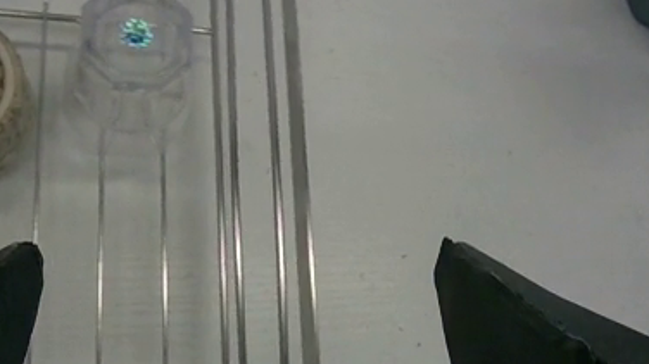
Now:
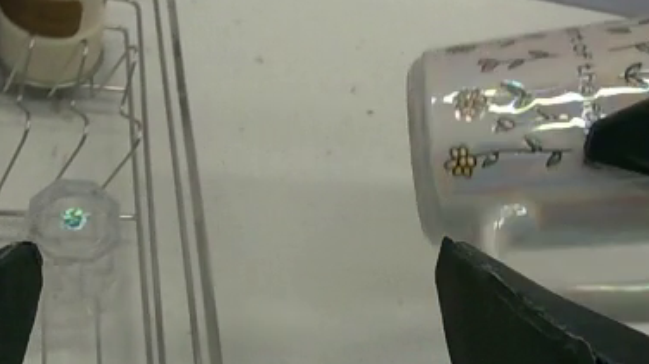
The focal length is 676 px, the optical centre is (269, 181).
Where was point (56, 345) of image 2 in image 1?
[114, 175]
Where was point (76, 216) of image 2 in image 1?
[140, 30]
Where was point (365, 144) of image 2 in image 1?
out of view
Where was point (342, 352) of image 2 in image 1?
[439, 205]
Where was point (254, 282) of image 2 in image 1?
[344, 116]
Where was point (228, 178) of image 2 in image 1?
out of view
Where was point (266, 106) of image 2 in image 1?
out of view
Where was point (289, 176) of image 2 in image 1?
out of view
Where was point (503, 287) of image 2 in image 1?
on the gripper
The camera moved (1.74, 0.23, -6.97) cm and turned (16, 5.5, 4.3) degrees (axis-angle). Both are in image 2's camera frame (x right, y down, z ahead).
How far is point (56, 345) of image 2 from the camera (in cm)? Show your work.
Same point in image 1: (114, 175)
Lens distortion: small
Without the rotation = (114, 175) rotated by (-16, -5.5, -4.3) degrees = (43, 386)
Parallax in y = 386 - 345 = 41 px
Pixels from centre = 386 - 181 = 205 px
Depth = (focal length * move down - pixels from centre * move ahead) / parallax = (676 * 0.23 - 205 * (-6.97)) / 41 = (155.48 - (-1428.85)) / 41 = 1584.33 / 41 = 38.6 cm
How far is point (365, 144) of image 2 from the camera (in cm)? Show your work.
Same point in image 1: out of view, so can't triangulate
Depth by eye ≈ 57.4 cm
